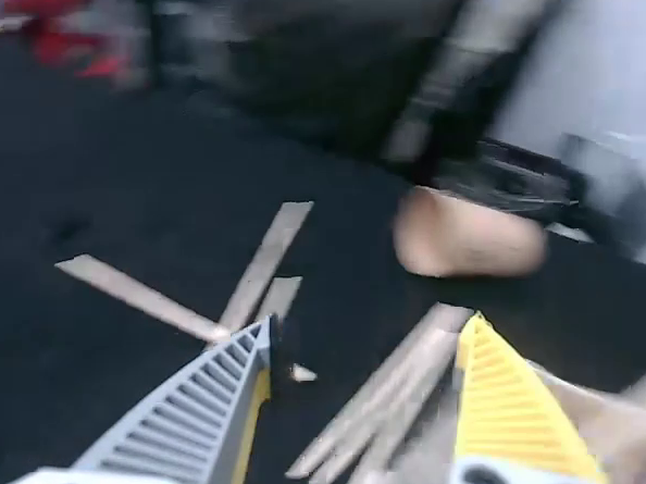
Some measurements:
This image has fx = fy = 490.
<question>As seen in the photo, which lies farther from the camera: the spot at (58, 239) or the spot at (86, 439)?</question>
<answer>the spot at (58, 239)</answer>
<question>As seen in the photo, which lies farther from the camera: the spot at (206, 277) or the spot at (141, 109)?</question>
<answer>the spot at (141, 109)</answer>
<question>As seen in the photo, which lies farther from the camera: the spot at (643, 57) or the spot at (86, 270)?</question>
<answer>the spot at (643, 57)</answer>
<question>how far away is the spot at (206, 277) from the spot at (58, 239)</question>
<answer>about 10.8 cm</answer>
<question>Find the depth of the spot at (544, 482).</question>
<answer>about 7.4 cm</answer>
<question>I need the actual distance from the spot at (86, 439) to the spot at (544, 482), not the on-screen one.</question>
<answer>about 27.5 cm</answer>
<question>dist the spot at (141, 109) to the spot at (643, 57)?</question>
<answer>about 126.7 cm</answer>
